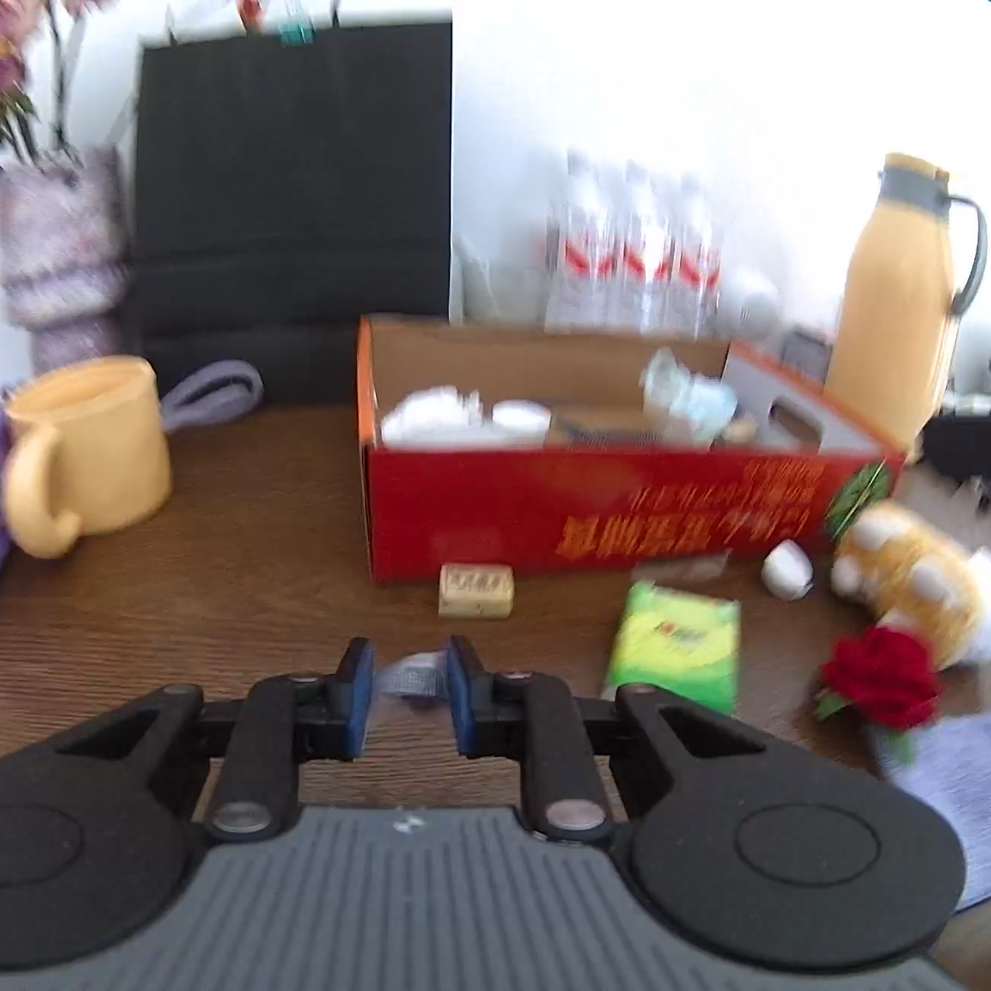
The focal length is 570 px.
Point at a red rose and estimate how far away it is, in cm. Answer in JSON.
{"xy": [883, 678], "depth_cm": 16.3}
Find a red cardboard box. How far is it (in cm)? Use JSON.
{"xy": [567, 517], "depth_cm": 25.1}
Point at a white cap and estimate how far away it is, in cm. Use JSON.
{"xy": [787, 572], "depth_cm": 25.2}
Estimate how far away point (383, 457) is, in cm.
22.7
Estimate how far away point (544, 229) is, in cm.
51.6
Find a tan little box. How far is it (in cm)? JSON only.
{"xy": [476, 591], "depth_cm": 24.6}
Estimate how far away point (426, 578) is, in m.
0.269
